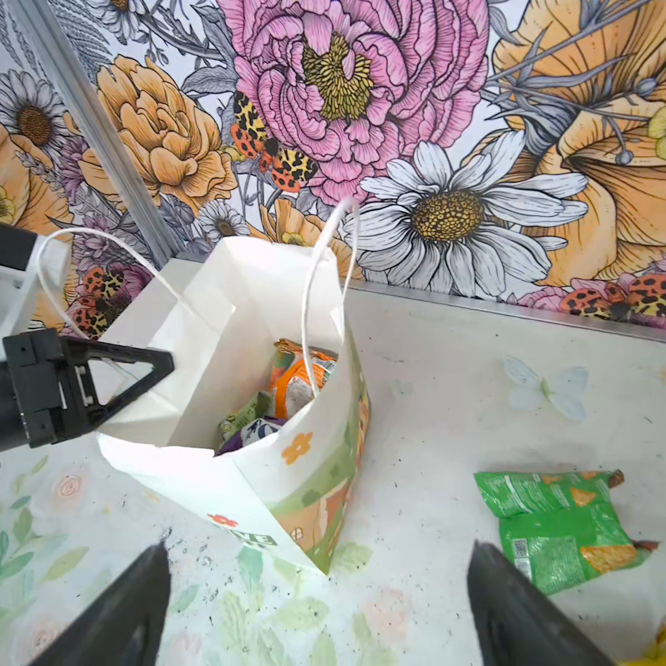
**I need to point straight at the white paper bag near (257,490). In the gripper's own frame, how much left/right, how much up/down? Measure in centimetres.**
left 4 centimetres, down 10 centimetres

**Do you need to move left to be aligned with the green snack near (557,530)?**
no

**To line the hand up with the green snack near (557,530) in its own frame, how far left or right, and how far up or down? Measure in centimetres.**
right 23 centimetres, down 21 centimetres

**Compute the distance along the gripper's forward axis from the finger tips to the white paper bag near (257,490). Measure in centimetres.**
13 centimetres

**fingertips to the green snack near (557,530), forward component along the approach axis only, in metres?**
0.18 metres

